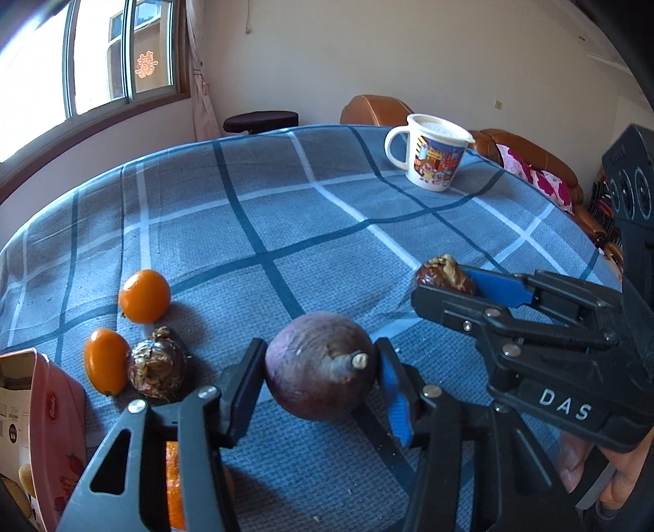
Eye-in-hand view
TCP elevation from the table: 16 millimetres
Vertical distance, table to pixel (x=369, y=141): 39 millimetres
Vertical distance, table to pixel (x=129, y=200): 27 millimetres
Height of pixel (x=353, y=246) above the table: 0 millimetres
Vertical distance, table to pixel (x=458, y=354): 0 millimetres
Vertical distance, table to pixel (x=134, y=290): 27 millimetres
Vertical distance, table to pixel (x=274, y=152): 35 millimetres
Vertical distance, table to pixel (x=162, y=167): 46 millimetres
